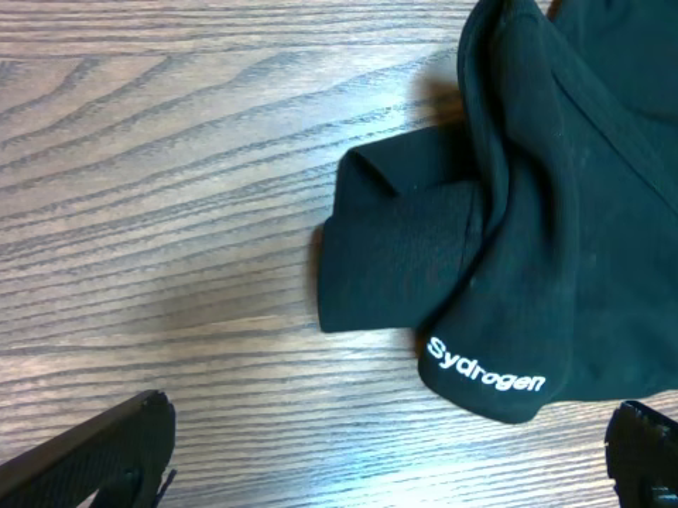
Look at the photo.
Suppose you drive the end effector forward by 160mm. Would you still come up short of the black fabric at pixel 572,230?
No
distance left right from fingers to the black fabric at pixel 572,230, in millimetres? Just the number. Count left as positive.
-62
